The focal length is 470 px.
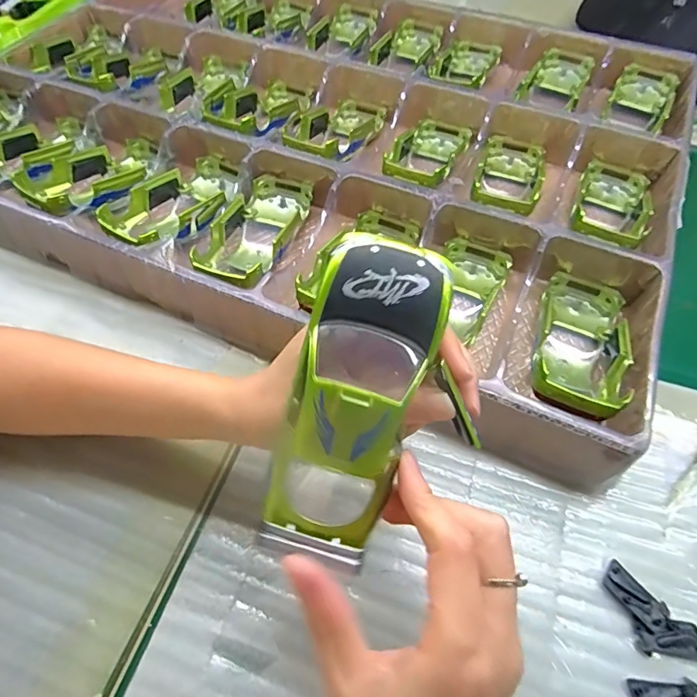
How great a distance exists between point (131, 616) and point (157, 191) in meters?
0.32

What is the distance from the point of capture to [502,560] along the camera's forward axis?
17.1 centimetres

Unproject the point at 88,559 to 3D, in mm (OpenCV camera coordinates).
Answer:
(-149, 121, 256)

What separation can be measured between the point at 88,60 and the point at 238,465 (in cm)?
47.8

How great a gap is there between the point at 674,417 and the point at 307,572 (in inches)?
11.10

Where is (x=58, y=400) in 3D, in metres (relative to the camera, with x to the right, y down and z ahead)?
(-0.155, 0.028, 0.240)

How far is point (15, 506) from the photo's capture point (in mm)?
270

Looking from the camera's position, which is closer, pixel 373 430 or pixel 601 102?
pixel 373 430

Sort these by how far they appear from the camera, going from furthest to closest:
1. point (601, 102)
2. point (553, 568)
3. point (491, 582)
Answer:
1. point (601, 102)
2. point (553, 568)
3. point (491, 582)

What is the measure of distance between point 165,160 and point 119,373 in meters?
0.26

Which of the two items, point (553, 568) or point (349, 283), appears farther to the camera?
point (553, 568)

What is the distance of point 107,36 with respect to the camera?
55.3 cm

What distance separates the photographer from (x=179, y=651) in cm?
23.1

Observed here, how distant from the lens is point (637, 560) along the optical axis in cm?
26.5

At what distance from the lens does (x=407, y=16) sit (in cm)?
55.4

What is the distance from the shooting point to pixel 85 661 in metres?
0.23

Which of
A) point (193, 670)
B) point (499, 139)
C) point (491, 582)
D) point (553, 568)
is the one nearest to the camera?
point (491, 582)

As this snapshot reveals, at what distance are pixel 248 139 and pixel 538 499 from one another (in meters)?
0.35

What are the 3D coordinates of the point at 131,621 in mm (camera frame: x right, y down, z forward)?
(-118, 148, 242)

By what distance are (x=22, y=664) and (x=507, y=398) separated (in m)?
0.29

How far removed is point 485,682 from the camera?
149 mm

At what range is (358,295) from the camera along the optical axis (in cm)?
18.1

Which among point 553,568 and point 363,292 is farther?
point 553,568
